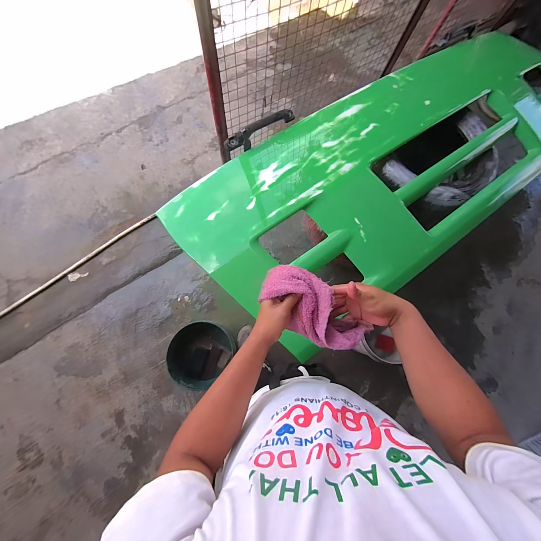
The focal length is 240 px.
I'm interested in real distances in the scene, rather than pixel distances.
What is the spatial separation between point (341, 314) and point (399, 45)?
183.4cm

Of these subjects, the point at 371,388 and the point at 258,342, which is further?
the point at 371,388

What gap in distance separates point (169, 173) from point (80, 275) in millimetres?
802

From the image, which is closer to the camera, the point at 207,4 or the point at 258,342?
the point at 258,342

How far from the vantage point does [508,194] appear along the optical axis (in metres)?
0.895

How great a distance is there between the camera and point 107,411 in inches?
48.17

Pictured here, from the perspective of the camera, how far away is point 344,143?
84.4 cm

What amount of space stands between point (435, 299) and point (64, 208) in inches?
93.90

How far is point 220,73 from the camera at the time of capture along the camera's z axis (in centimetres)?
102.2

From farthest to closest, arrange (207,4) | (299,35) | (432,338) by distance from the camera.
(299,35) → (207,4) → (432,338)

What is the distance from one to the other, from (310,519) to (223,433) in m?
0.216

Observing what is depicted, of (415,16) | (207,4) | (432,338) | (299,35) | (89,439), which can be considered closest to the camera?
(432,338)

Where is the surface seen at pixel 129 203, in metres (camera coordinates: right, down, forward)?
(-0.871, -0.415, 1.498)

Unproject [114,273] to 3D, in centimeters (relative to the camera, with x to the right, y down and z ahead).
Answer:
(-89.6, 1.5, 139.1)

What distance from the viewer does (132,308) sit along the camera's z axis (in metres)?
1.360

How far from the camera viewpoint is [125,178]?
60.34 inches

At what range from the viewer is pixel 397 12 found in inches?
50.62

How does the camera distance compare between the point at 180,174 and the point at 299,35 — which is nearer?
the point at 299,35

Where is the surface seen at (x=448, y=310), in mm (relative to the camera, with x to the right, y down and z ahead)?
(1162, 263, 1581)

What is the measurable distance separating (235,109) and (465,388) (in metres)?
1.387

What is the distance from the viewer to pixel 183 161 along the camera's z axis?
5.226 ft

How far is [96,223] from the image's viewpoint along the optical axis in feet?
4.768

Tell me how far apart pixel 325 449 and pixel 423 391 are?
24.0 cm
